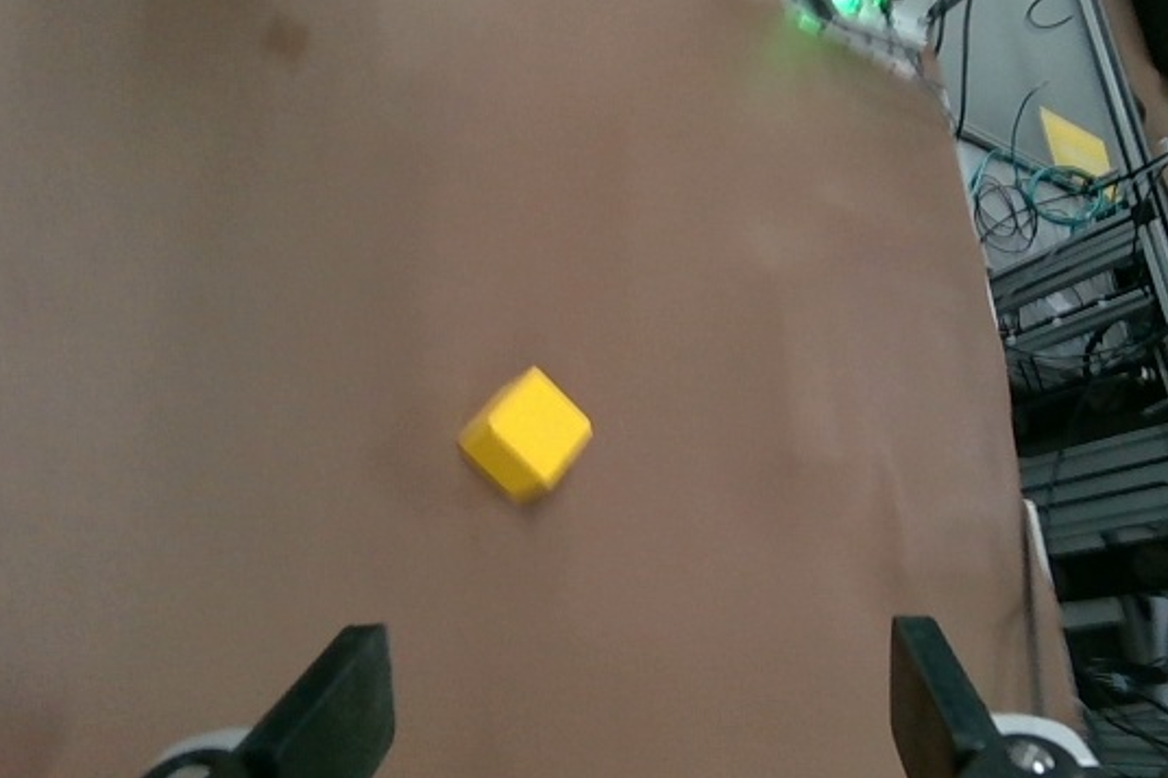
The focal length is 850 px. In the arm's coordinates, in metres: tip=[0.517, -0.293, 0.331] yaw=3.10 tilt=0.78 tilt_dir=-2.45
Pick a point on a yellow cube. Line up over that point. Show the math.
Yellow cube: pixel (528, 436)
Going straight down, the gripper lands at: (273, 664)
Offset right in the picture ≈ 0.114 m
Offset up in the picture ≈ 0.125 m
Picture right, in the arm's axes = (cos(yaw), sin(yaw)) = (cos(3.10), sin(3.10)) = (-0.999, 0.042)
Picture up, in the arm's axes = (-sin(yaw), cos(yaw)) = (-0.042, -0.999)
Move = offset right · picture right + offset up · picture up = 0.114 · (-0.999, 0.042) + 0.125 · (-0.042, -0.999) = (-0.119, -0.120) m
Target = tip + move = (0.517, -0.293) + (-0.119, -0.120) = (0.398, -0.413) m
Distance to move = √((-0.119)² + (-0.120)²) = 0.169 m
Lined up before the move (within 0.02 m)? 0.169 ≥ 0.02, so no
